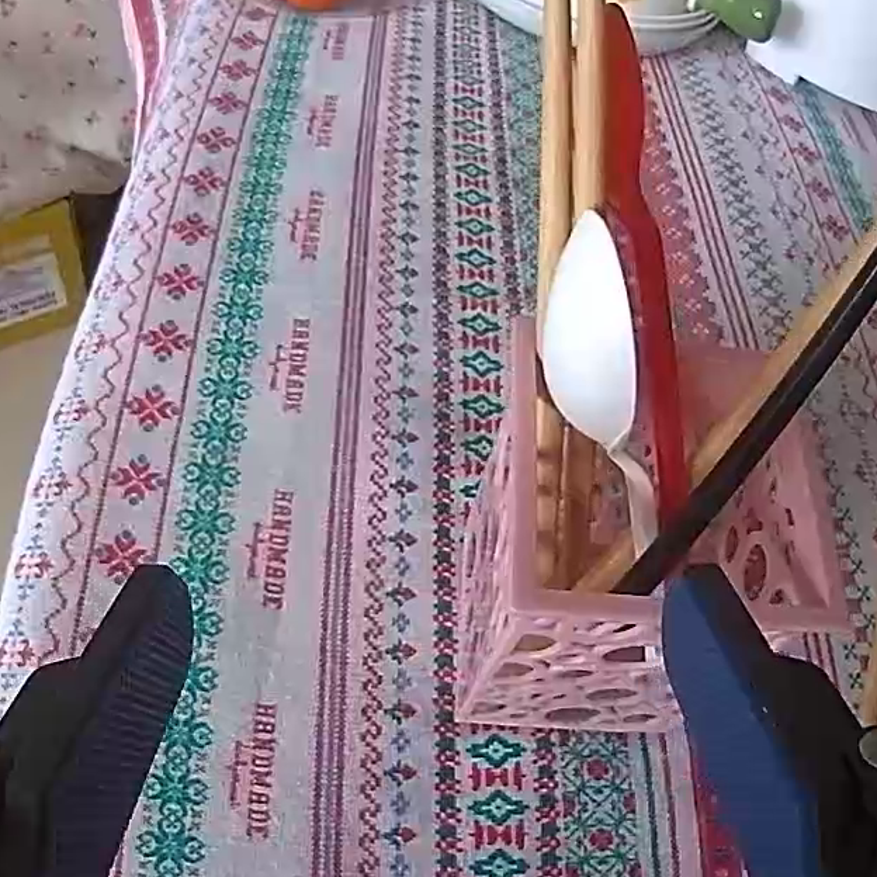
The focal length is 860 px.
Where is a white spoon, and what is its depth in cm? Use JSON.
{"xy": [586, 350], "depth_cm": 17.4}
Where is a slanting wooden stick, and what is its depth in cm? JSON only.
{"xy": [564, 45], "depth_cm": 17.3}
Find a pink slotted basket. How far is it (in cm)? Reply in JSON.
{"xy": [547, 654], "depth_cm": 19.4}
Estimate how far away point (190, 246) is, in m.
0.340
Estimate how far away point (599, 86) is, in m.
0.170
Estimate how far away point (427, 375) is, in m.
0.320
